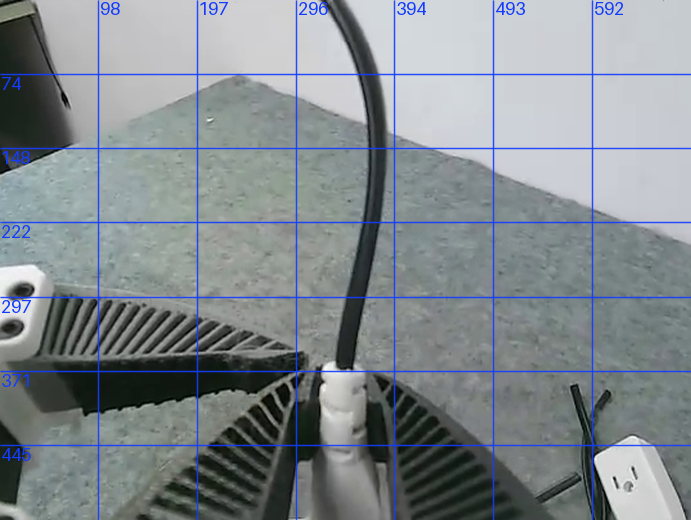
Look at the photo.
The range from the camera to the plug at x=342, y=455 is 0.113 m.
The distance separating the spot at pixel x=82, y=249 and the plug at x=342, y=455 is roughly 0.439 m.
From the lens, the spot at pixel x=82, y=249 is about 0.493 m away.
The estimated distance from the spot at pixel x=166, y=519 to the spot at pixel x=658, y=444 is 0.336 m.
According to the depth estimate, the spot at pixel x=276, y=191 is 0.542 m from the camera.
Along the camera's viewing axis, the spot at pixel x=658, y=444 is 0.332 m out.
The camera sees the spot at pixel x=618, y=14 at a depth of 0.422 m.
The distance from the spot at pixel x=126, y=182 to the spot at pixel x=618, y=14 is 0.445 m.
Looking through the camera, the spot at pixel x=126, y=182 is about 0.562 m away.
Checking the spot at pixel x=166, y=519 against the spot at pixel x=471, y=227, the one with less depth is the spot at pixel x=166, y=519.
